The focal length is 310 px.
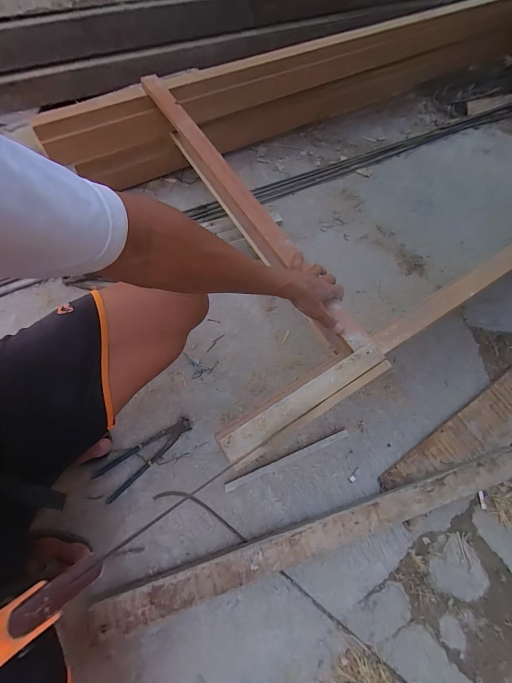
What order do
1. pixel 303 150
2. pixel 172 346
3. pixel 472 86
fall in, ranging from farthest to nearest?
pixel 472 86 → pixel 303 150 → pixel 172 346

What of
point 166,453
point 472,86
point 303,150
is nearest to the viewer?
point 166,453

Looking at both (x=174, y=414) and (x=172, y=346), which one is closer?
(x=172, y=346)

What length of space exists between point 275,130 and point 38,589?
49.22 inches

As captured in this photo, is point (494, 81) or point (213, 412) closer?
point (213, 412)

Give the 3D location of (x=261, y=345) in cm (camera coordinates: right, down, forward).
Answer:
(1.5, 0.9, 80.5)

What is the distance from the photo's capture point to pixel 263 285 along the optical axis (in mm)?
443

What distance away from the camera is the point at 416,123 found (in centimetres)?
121.8

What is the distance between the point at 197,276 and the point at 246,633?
0.644 metres

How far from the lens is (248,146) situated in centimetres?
107.1

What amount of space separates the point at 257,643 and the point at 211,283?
64.5 cm

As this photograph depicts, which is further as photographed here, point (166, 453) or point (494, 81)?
point (494, 81)

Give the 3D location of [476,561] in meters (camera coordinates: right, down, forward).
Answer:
(0.446, 0.443, 0.635)

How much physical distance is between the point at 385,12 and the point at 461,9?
24.8 cm

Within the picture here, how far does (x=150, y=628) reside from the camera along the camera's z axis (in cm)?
56.1

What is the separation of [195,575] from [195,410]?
0.309m

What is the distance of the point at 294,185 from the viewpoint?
1045 millimetres

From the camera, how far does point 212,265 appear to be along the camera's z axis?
0.374m

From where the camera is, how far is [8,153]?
198 mm

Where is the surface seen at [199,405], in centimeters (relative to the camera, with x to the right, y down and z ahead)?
(-13.2, 14.9, 73.2)

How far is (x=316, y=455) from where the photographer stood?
703mm

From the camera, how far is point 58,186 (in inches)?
8.64

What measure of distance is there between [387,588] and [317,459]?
0.263m
